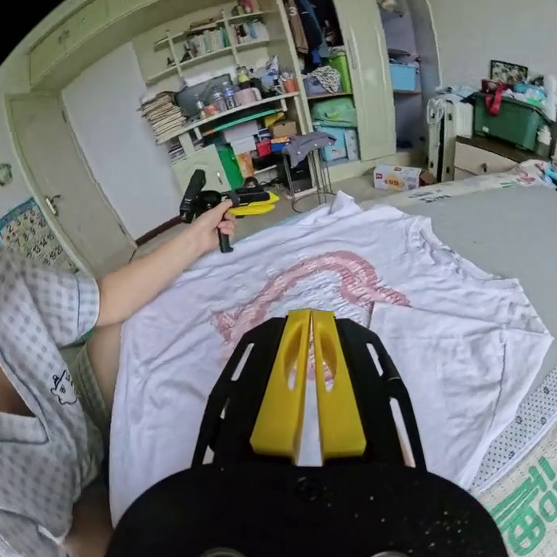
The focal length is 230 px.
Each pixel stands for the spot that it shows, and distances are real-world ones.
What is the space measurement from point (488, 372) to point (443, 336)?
70mm

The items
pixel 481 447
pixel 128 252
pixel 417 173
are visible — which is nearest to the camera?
pixel 481 447

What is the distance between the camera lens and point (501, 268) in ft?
0.85

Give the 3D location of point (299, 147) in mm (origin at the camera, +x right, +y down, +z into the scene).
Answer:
(111, -849, 1350)

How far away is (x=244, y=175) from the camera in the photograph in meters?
2.09

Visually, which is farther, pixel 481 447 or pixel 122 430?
pixel 122 430

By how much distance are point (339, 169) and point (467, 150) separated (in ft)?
3.67

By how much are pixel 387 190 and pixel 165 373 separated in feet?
6.21

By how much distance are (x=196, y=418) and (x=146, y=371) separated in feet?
0.46

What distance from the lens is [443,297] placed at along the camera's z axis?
254mm

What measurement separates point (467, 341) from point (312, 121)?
2101 mm

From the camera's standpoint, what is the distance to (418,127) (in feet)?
5.88

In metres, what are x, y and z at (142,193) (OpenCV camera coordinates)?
(-1.471, -0.951, 2.176)

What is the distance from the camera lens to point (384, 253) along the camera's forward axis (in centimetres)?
35.6

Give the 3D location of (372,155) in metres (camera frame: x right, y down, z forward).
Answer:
(0.837, -1.191, 1.874)

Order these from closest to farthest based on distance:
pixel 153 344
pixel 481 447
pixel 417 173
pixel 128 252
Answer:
1. pixel 481 447
2. pixel 153 344
3. pixel 417 173
4. pixel 128 252

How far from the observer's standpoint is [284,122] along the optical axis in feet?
5.72

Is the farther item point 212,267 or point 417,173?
point 417,173

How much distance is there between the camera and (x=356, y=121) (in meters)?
1.68

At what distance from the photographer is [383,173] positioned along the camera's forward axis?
5.190ft

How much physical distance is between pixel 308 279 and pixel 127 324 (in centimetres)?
39.8

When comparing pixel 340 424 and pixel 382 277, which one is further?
pixel 382 277

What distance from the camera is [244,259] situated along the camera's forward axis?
0.46 m
